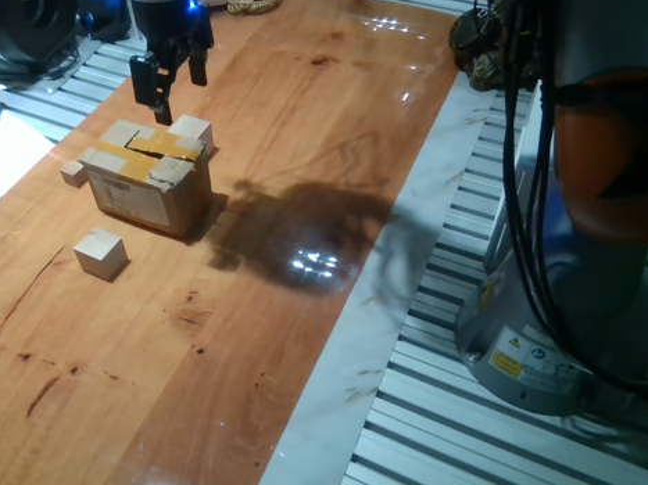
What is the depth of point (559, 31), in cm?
49.0
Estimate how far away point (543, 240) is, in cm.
67.9
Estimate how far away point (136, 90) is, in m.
0.751
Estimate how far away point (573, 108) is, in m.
0.494
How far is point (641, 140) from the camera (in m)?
0.470
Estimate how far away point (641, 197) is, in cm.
48.5
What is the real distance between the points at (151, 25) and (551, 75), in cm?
42.5
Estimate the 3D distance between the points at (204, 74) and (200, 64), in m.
0.015
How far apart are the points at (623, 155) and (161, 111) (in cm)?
50.9
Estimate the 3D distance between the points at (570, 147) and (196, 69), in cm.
50.0
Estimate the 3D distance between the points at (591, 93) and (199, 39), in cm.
51.1
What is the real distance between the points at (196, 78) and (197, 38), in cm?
5.2
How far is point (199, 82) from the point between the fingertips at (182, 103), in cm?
4.4
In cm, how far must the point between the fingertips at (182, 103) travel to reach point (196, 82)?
4.4
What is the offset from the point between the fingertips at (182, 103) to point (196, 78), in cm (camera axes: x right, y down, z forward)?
1.6, -3.7, 1.9
